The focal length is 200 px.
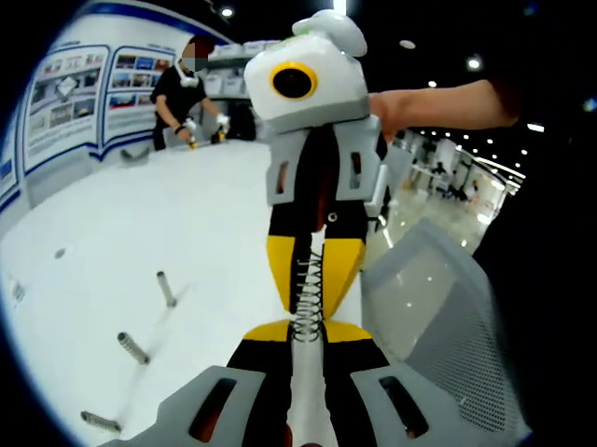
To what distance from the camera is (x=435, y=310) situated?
20.1cm

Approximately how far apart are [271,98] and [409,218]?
3.108m

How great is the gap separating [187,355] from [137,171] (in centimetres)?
82.4

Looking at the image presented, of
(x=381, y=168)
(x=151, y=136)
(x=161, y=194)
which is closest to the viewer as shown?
(x=381, y=168)

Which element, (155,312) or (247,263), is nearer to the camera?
(155,312)

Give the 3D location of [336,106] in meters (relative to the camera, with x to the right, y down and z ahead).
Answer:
(0.021, -0.076, 0.105)

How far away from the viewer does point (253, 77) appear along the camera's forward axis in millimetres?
88

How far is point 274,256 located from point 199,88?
5.318 ft

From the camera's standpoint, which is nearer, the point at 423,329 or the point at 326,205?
the point at 326,205

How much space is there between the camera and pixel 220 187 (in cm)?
58.7

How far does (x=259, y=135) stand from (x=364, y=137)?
7.717ft

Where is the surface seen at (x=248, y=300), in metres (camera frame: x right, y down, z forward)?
(-0.075, 0.101, 0.259)

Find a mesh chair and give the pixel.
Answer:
(438, 317)

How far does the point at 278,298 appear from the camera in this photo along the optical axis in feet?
0.895

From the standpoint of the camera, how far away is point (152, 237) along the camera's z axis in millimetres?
312

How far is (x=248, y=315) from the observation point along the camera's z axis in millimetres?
237

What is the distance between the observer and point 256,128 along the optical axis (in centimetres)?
209.9

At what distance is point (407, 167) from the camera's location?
1.027 metres
